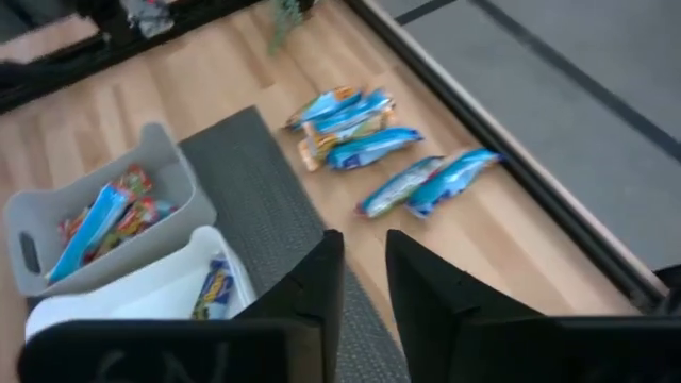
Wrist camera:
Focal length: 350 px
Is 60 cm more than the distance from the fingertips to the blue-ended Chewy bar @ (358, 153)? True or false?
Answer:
True.
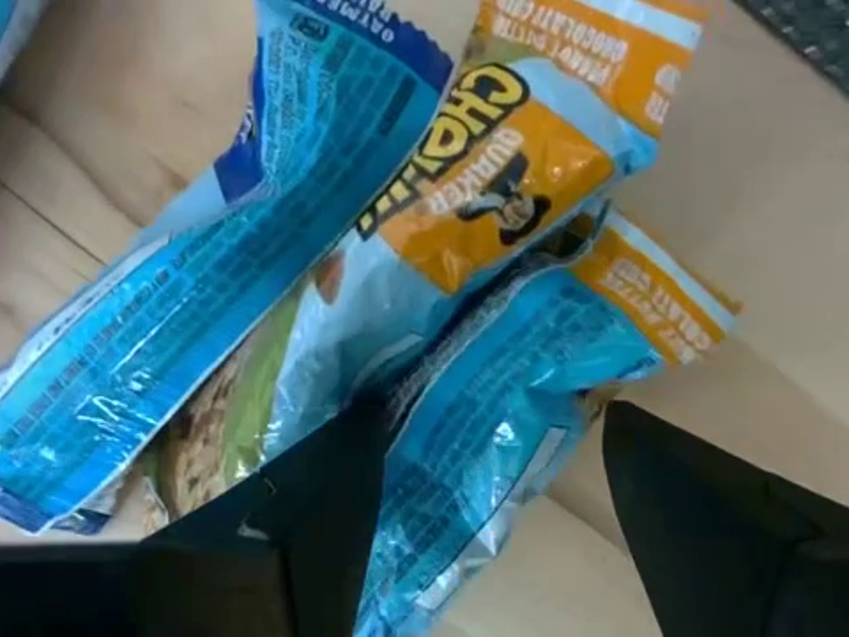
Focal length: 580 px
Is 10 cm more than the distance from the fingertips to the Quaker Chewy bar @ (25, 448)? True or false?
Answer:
True.
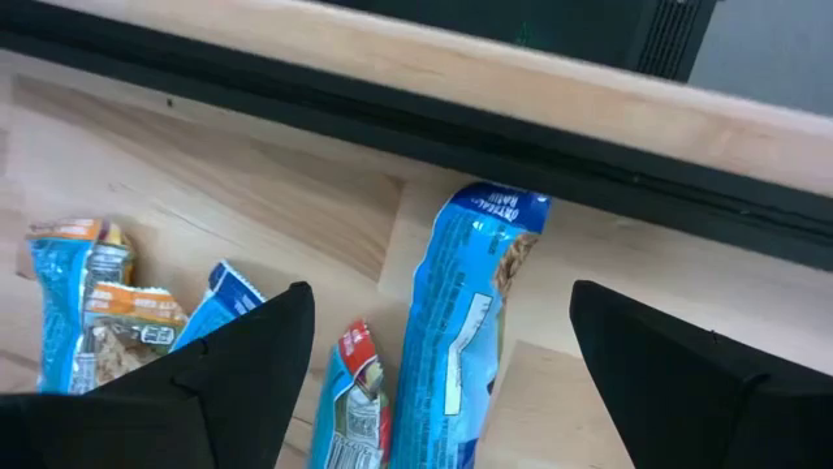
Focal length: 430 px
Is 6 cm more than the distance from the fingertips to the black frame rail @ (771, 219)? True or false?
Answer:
False.
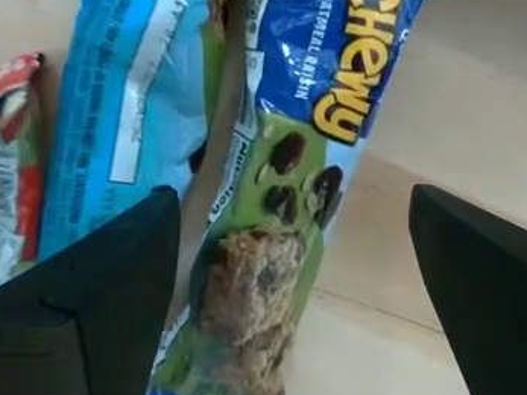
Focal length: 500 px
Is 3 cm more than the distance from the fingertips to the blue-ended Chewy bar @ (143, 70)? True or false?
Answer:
False.
